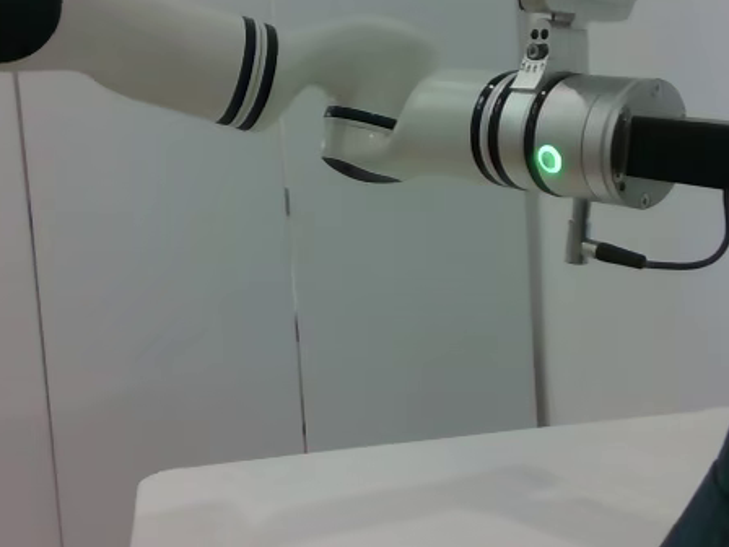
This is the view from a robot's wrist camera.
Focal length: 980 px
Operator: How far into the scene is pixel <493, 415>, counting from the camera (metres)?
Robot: Approx. 1.34 m.
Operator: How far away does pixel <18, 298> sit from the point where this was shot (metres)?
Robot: Approx. 1.24 m.
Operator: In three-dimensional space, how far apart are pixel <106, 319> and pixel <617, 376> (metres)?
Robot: Approx. 0.63 m.
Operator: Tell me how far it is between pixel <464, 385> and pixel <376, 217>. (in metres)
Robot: Approx. 0.26 m.
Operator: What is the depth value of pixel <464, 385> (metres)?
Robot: Approx. 1.33 m.
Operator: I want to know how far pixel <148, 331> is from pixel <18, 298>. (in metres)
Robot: Approx. 0.16 m.
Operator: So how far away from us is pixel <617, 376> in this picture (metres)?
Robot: Approx. 1.15 m.
